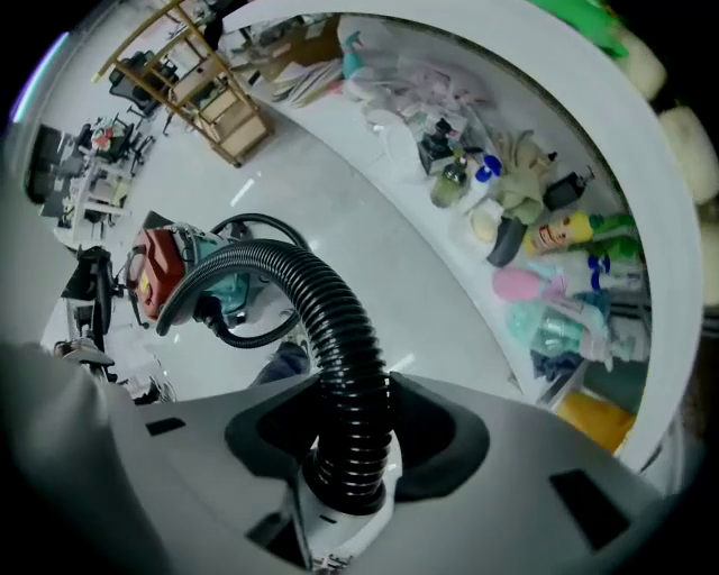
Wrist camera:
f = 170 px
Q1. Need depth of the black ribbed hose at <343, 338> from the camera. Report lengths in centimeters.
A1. Roughly 9.6 cm.

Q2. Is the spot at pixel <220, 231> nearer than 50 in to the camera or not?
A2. Yes.

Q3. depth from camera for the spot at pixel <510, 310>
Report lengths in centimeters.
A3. Roughly 36.1 cm.

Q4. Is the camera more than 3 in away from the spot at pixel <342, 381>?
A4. Yes.

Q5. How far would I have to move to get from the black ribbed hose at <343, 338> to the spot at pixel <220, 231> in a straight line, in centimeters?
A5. Roughly 86.6 cm.

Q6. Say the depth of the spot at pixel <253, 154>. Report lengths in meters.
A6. Roughly 0.657 m.

